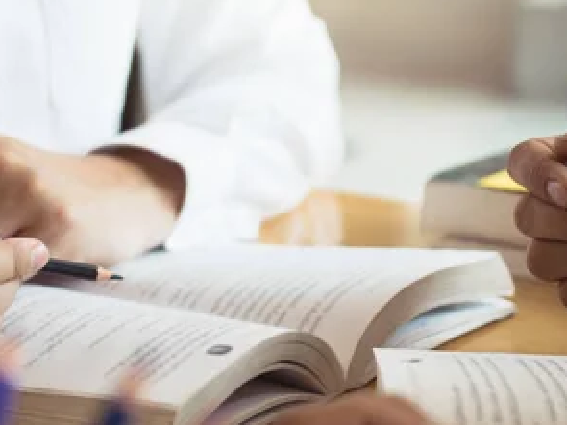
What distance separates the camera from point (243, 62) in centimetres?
132

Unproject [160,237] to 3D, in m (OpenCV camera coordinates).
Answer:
(-0.10, 0.02, 1.09)

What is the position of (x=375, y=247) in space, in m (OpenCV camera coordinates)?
(0.08, 0.03, 1.15)

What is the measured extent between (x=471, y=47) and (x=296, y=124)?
10.6 feet

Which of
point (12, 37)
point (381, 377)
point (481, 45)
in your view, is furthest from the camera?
point (481, 45)

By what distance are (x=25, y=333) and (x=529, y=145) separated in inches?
13.9

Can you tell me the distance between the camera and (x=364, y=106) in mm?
3714

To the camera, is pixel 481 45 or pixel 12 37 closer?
pixel 12 37

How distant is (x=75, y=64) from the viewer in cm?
122

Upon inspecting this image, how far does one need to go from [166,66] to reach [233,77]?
0.09m

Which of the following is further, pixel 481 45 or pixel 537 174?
pixel 481 45

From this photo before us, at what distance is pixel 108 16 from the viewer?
4.07 ft

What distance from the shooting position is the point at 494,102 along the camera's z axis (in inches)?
157

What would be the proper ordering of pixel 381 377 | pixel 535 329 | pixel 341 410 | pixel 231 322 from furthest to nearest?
pixel 535 329 → pixel 231 322 → pixel 381 377 → pixel 341 410

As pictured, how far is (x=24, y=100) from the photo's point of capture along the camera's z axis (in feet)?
3.88

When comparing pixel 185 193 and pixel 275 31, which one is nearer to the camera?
pixel 185 193

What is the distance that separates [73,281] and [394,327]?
0.86 ft

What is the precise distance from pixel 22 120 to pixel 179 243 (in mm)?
195

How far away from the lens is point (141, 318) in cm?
83

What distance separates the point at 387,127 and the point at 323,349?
2683mm

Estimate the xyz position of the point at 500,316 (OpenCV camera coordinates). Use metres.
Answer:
(0.16, 0.08, 0.97)

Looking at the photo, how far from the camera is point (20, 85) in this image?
1.18 meters

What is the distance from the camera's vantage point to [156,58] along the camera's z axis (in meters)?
1.36
